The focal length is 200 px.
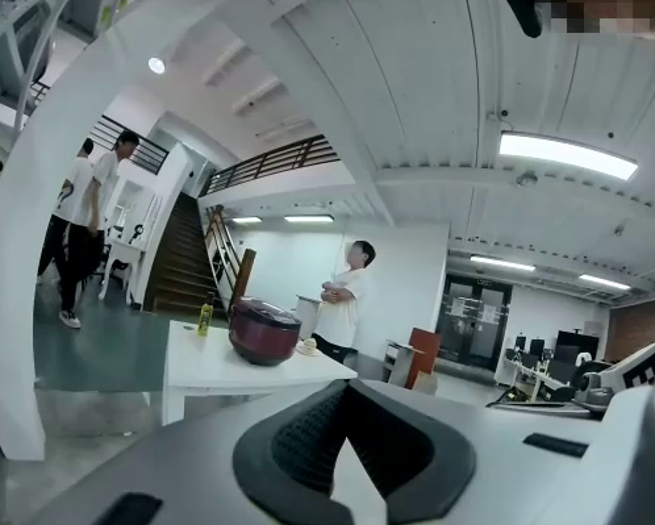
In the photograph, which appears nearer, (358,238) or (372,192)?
(372,192)

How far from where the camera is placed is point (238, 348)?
690 mm

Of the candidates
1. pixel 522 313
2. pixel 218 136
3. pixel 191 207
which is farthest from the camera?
pixel 218 136

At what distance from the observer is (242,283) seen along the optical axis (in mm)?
3248

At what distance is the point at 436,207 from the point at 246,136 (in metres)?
7.237

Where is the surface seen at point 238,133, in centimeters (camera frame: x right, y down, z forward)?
(-326.9, -475.5, 645.4)

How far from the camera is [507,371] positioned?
342.5cm

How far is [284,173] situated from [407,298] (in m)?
3.044

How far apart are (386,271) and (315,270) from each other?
1.489 meters

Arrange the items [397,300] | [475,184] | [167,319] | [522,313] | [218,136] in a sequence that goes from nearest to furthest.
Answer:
[475,184], [167,319], [397,300], [522,313], [218,136]

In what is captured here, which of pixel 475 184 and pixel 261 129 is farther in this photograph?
pixel 261 129

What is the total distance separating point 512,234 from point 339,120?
325.1cm

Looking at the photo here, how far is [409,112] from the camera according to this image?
60.46 inches

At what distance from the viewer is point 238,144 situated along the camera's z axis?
6594 mm

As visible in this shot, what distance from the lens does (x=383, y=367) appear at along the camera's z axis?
2.593 m

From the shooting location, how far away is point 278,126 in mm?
6473

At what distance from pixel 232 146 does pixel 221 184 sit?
2.256 m

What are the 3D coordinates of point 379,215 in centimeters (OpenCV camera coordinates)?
(98.6, -92.2, 371.3)

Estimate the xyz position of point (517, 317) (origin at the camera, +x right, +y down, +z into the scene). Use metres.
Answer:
(4.947, 1.341, 3.765)

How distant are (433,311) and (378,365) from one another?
4.104 ft

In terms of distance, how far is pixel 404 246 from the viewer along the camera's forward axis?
331.2 centimetres

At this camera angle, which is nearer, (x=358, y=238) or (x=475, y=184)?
(x=475, y=184)

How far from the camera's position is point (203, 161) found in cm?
691.4
